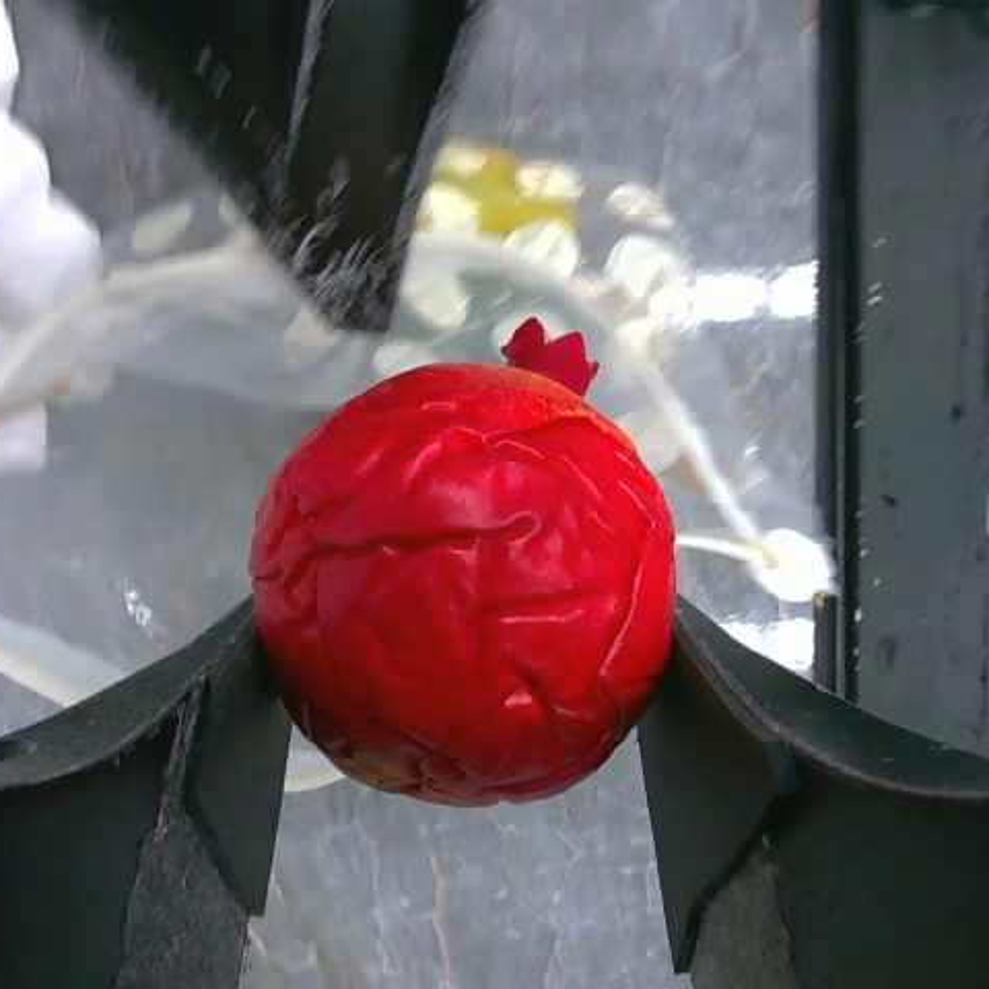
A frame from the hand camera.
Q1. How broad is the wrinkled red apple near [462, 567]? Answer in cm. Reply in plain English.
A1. The real width of the wrinkled red apple near [462, 567] is roughly 6.0 centimetres.

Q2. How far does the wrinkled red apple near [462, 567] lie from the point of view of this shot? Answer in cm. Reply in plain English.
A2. The wrinkled red apple near [462, 567] lies at roughly 10.1 centimetres from the camera.

